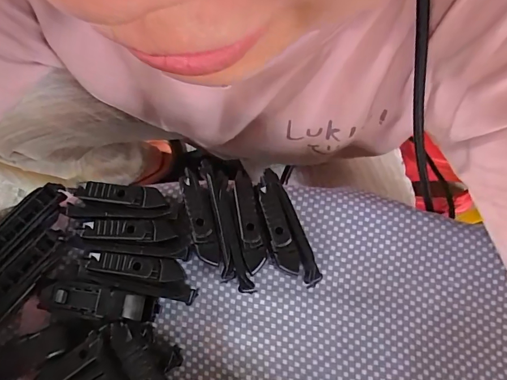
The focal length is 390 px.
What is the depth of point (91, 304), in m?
0.241
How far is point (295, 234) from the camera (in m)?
0.249
